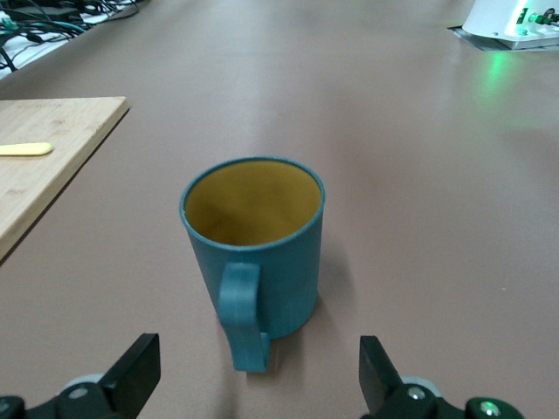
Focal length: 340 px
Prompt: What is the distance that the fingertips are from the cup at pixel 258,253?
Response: 4.3 cm.

